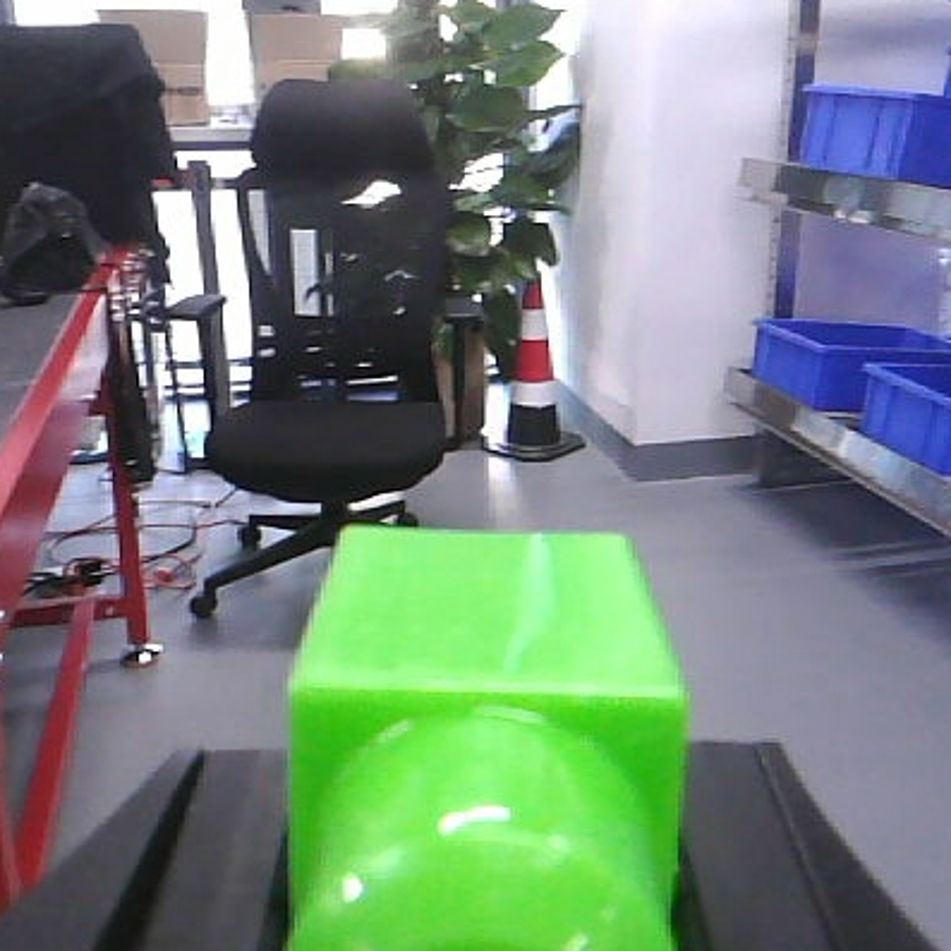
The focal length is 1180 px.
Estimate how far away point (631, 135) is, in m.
2.998
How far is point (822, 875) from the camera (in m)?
0.091
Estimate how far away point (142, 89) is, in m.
2.301
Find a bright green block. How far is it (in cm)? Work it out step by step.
Position in the image: (492, 695)
Opposite edges: (289, 818), (677, 828)
Size in the image = sqrt((677 - 289)^2 + (828 - 818)^2) = 388 px
True size ≈ 2.9 cm
Depth = focal length * true size / size in the image = 1180 * 2.9 / 388 = 8.8 cm
